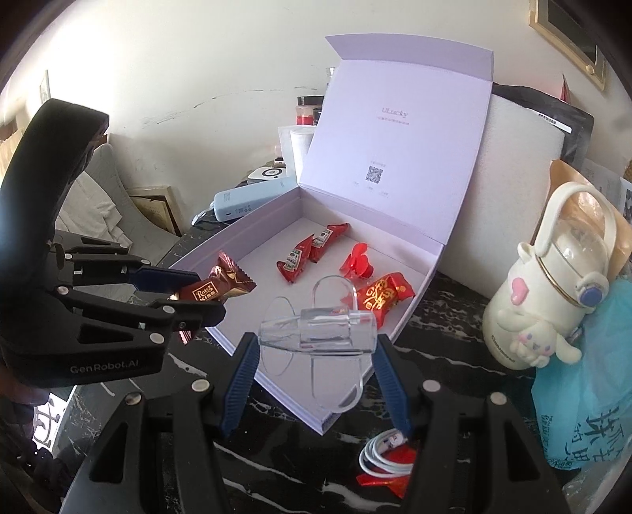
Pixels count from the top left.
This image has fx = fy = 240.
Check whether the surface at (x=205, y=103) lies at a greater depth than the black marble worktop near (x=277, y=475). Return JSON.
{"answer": true}
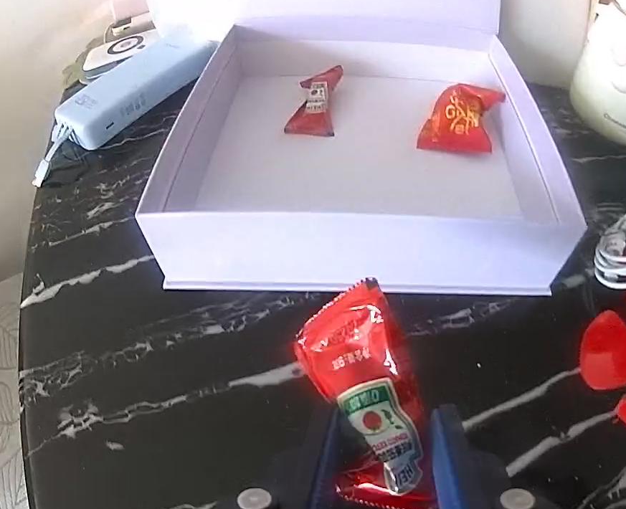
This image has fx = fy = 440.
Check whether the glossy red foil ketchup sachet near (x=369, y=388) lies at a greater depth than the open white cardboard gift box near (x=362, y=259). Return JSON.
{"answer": false}
